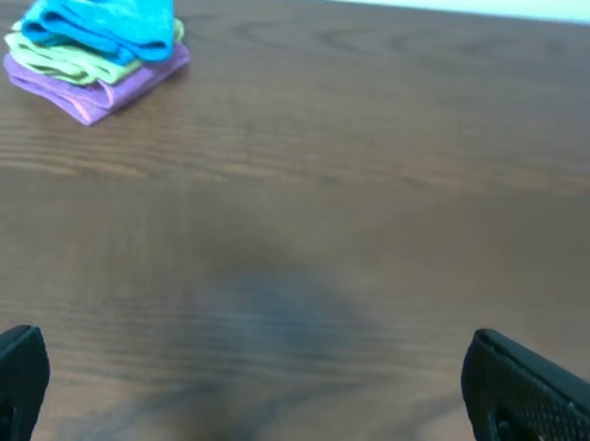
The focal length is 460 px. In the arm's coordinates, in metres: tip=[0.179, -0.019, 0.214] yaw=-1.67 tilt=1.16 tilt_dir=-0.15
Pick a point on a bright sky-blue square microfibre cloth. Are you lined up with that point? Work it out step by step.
Bright sky-blue square microfibre cloth: at (111, 3)
Where the gripper would land if lowered straight down: below the image
Gap right in the image ≈ -0.119 m
Gap up in the image ≈ 0.371 m
Image right, in the arm's axes = (cos(yaw), sin(yaw)) = (cos(-1.67), sin(-1.67)) = (-0.099, -0.995)
Image up, in the arm's axes = (-sin(yaw), cos(yaw)) = (0.995, -0.099)
Move = gap right × image right + gap up × image up = -0.119 × (-0.099, -0.995) + 0.371 × (0.995, -0.099) = (0.381, 0.082) m
Target = tip + move = (0.179, -0.019) + (0.381, 0.082) = (0.560, 0.063) m
Length of the move = √(0.381² + 0.082²) = 0.390 m
Lined up (within 0.02 m)? 0.390 ≥ 0.02, so no
